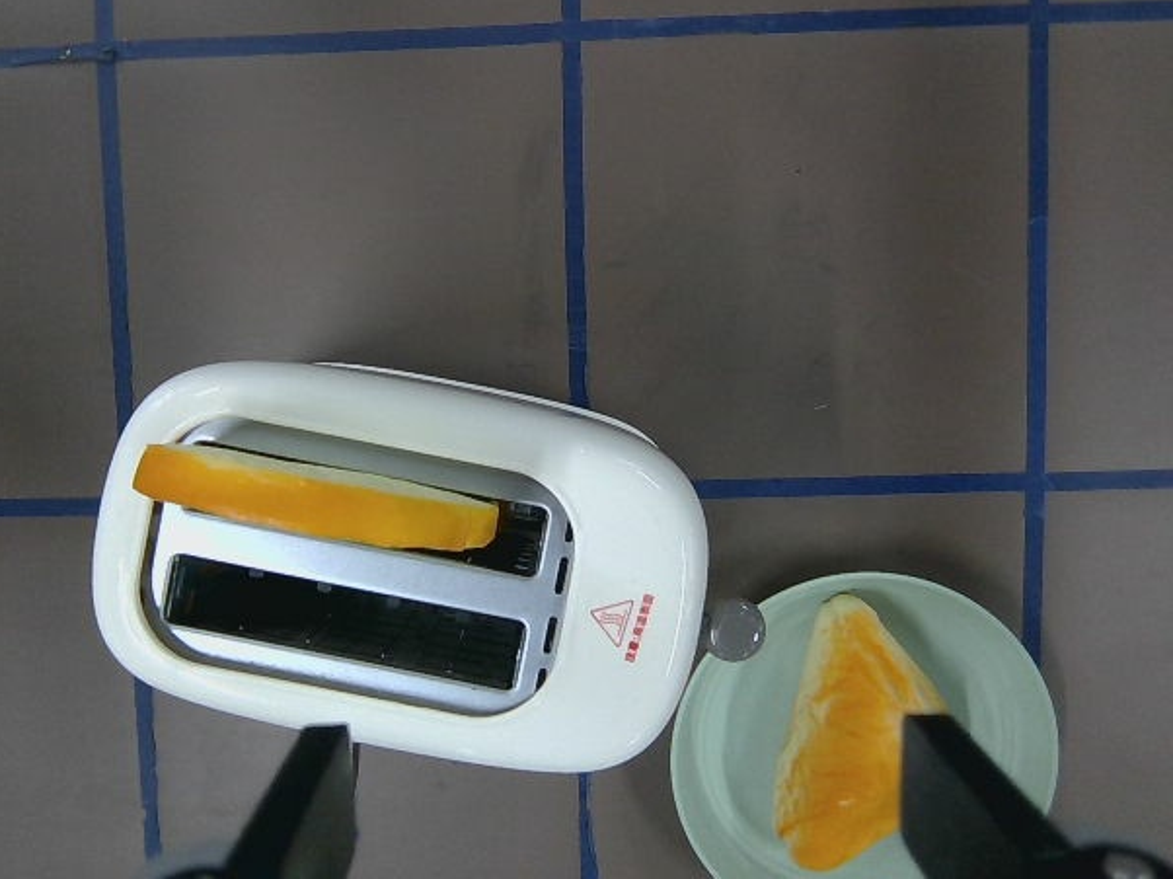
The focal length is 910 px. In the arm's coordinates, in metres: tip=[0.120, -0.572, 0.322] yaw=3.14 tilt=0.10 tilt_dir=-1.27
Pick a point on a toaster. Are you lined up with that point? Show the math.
Toaster: pixel (608, 509)
Where the gripper would land: (602, 565)
Gap right in the picture ≈ 0.003 m
Gap up in the picture ≈ 0.020 m
Picture right, in the arm's axes = (cos(yaw), sin(yaw)) = (cos(3.14), sin(3.14)) = (-1.000, 0.002)
Picture up, in the arm's axes = (-sin(yaw), cos(yaw)) = (-0.002, -1.000)
Move = gap right × picture right + gap up × picture up = 0.003 × (-1.000, 0.002) + 0.020 × (-0.002, -1.000) = (-0.003, -0.020) m
New position = tip + move = (0.120, -0.572) + (-0.003, -0.020) = (0.117, -0.592) m
Length of the move = √((-0.003)² + (-0.020)²) = 0.02022 m
Lined up (within 0.02 m)? 0.02022 ≥ 0.02, so no
